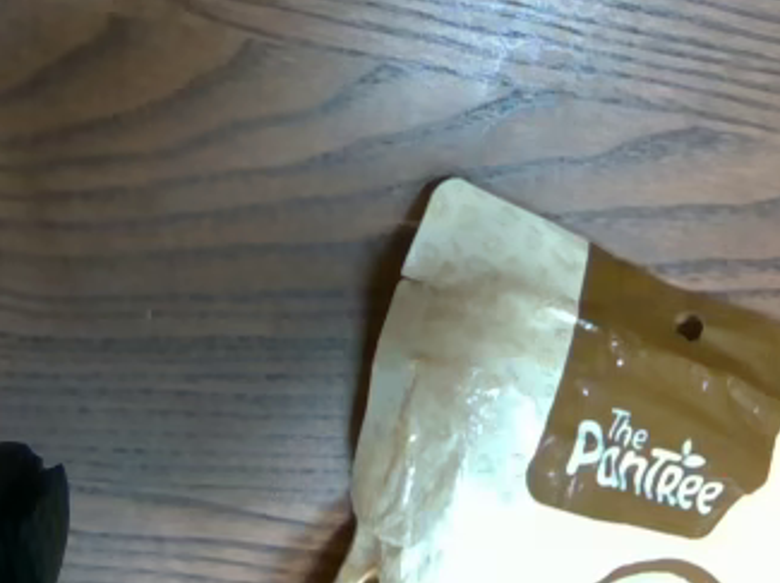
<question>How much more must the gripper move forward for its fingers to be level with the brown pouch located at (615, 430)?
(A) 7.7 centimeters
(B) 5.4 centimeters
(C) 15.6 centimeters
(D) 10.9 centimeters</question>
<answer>(A)</answer>
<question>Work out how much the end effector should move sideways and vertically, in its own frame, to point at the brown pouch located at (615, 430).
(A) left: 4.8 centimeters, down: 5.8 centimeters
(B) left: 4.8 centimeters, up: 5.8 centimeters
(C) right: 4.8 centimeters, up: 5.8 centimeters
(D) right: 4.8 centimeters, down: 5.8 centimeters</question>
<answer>(D)</answer>
